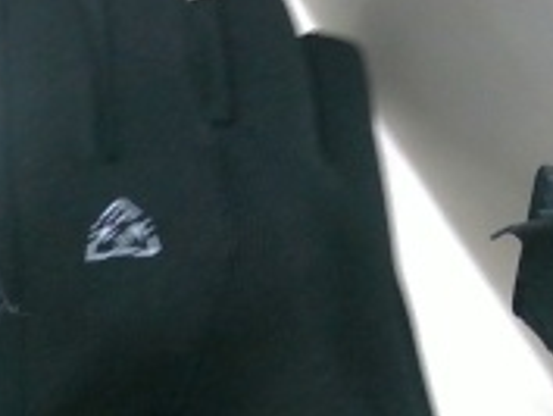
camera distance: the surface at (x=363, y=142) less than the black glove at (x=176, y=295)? no
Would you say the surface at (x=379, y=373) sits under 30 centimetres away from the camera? yes
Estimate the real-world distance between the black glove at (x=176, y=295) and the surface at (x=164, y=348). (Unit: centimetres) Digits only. 1.3
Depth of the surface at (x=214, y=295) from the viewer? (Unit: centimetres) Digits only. 15.9
